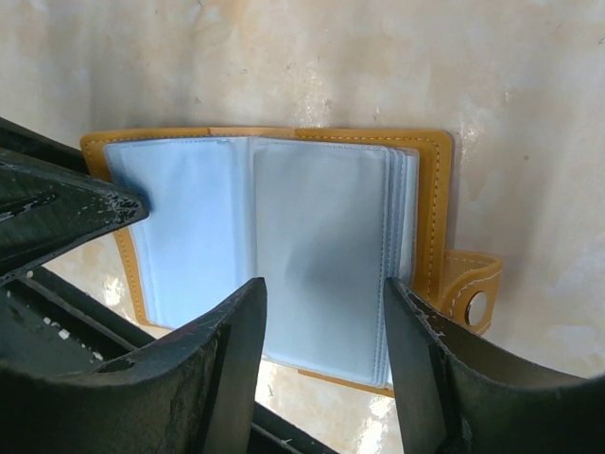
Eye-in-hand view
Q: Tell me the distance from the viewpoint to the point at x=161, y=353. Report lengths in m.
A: 0.083 meters.
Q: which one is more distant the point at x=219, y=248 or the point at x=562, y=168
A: The point at x=219, y=248.
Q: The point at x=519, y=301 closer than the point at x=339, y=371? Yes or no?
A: Yes.
